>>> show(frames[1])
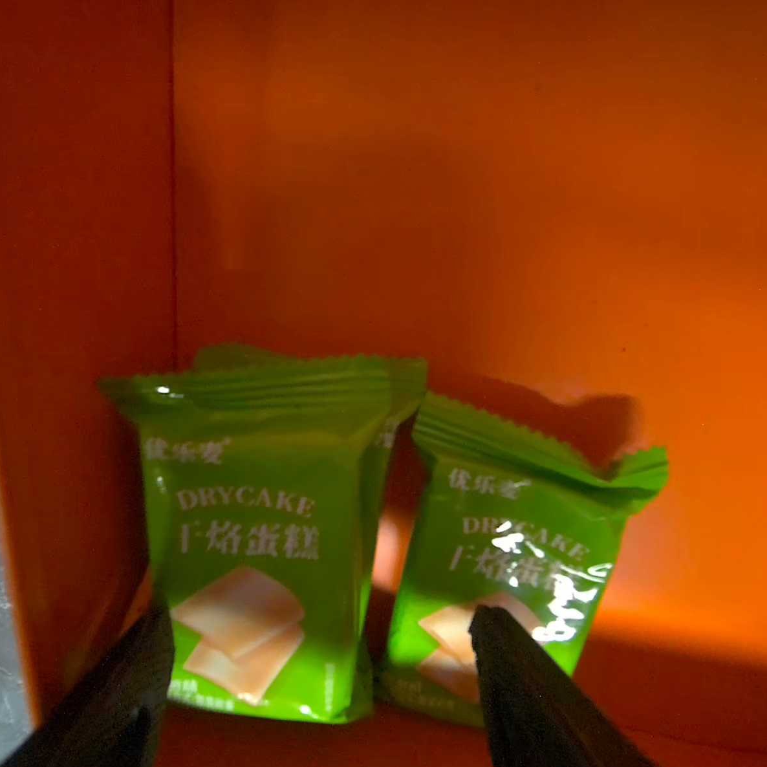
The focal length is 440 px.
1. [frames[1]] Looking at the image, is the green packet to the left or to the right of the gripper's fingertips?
left
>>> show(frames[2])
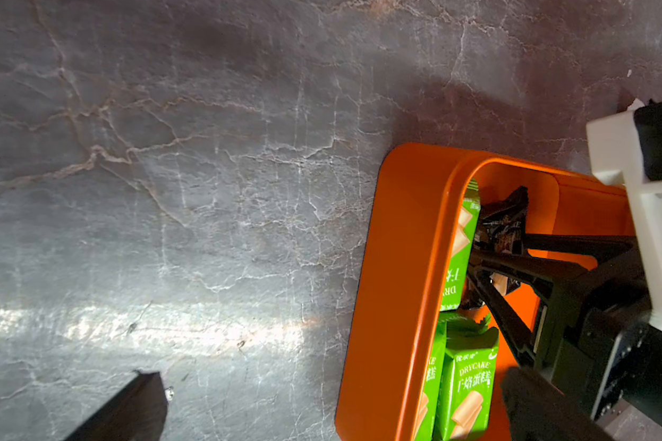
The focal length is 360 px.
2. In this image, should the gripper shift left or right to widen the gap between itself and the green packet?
left
